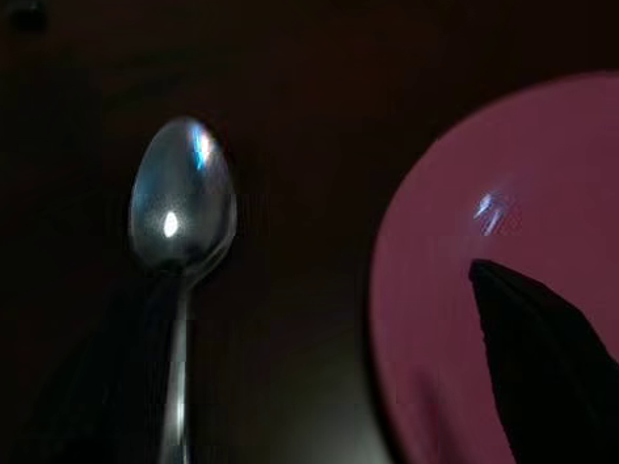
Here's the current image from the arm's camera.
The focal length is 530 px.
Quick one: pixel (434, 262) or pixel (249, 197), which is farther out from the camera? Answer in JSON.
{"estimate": "pixel (249, 197)"}
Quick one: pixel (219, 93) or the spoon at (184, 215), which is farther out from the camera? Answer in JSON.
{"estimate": "pixel (219, 93)"}
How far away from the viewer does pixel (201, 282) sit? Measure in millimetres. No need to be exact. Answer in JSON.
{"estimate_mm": 191}
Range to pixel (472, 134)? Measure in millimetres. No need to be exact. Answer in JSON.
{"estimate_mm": 202}
